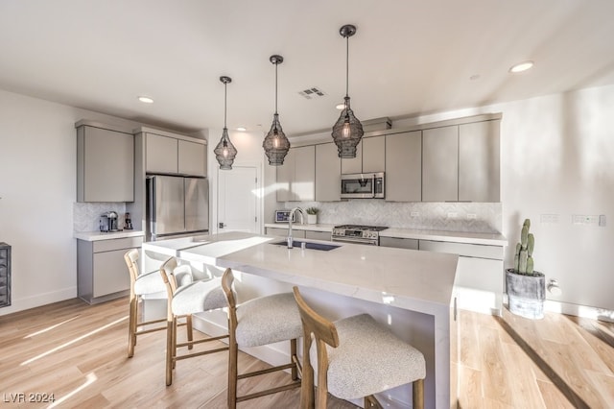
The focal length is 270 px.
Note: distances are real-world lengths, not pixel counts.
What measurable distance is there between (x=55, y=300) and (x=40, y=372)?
6.20ft

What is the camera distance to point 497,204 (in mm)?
3434

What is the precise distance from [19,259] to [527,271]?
19.7ft

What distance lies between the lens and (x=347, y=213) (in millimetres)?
4574

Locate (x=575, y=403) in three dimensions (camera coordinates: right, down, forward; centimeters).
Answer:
(174, 129, 173)

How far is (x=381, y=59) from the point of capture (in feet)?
7.72

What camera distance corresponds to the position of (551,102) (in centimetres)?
314

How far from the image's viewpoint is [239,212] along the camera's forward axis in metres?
4.79

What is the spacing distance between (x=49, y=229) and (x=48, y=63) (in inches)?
83.7

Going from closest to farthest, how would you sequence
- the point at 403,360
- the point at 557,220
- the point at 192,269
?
the point at 403,360 < the point at 192,269 < the point at 557,220

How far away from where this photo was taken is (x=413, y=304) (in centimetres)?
113

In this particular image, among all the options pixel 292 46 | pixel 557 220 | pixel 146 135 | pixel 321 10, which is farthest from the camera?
pixel 146 135

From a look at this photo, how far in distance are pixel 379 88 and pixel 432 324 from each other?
250 cm

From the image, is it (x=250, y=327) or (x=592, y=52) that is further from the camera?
(x=592, y=52)

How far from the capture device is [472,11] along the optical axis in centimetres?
175

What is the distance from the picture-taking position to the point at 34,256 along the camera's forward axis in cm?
334

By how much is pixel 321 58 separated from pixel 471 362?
9.34 ft

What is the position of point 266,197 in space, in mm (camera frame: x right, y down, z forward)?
(-753, -133, 4918)

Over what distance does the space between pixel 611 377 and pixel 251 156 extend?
4.85m

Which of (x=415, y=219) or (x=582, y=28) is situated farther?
(x=415, y=219)

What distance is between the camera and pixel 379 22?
188 cm

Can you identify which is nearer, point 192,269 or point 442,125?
point 192,269

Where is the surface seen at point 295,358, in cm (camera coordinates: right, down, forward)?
(-7, 102, 176)
